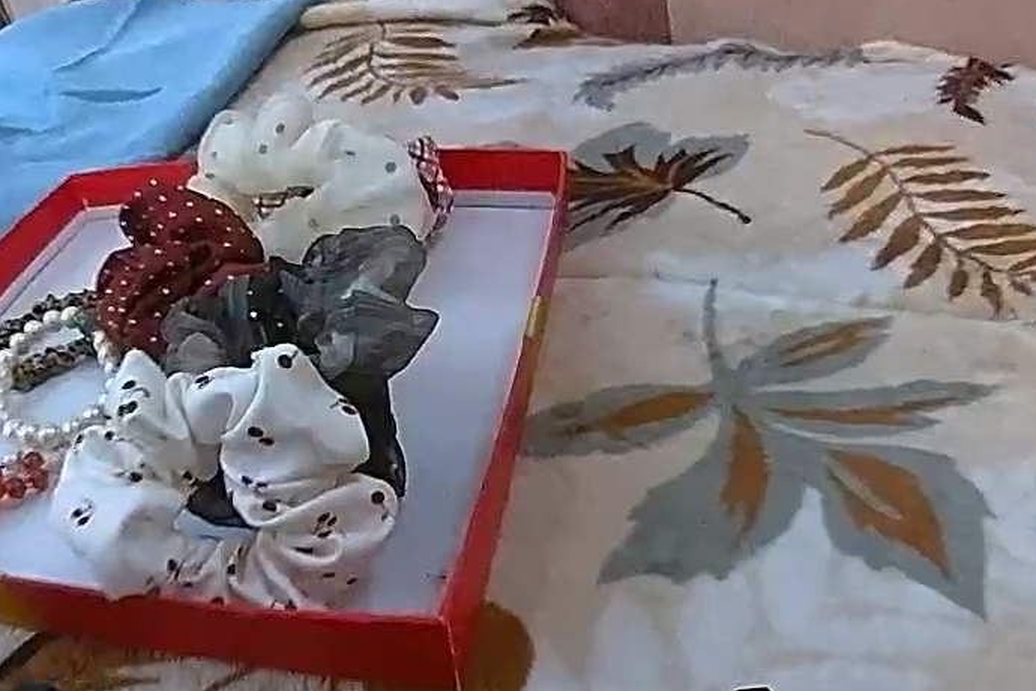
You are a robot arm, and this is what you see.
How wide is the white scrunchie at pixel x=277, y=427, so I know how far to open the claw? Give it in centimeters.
5.9 cm wide.
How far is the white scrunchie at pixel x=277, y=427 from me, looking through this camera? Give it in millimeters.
That's 220 mm.
